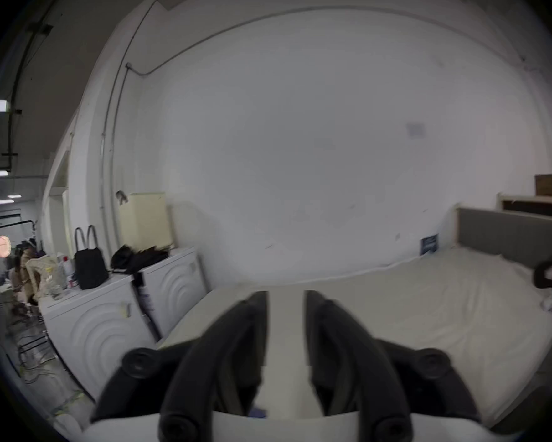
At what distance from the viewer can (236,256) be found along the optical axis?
56.67 inches

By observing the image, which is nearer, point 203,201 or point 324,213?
point 324,213

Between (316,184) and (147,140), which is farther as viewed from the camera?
(147,140)

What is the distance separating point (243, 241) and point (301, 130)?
3.226ft

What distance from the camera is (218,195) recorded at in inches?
55.80

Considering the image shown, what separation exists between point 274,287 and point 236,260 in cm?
40.6

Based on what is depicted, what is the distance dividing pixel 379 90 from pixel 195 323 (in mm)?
2123

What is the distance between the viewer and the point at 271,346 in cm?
62.5

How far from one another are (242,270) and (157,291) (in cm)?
70.6

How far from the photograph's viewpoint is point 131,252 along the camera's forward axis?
969 mm

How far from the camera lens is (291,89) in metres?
1.19

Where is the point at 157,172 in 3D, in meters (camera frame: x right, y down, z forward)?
(-1.241, -0.489, 1.550)

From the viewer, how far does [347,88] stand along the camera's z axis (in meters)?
1.10

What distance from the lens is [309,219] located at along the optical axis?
1.29m

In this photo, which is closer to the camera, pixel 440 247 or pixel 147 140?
pixel 440 247

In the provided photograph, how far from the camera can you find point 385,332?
0.54 metres

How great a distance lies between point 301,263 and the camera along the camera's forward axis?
52.36 inches

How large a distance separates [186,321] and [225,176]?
3.581ft

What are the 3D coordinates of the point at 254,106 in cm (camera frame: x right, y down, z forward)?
(-19.2, -94.3, 127.0)

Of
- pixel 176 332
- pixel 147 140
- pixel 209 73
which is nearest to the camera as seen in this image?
pixel 176 332

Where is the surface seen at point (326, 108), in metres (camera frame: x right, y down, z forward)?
(0.379, -0.868, 1.160)

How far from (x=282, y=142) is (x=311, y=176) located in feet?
1.14

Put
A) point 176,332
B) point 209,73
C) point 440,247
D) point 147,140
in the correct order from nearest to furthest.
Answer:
point 176,332 → point 440,247 → point 209,73 → point 147,140
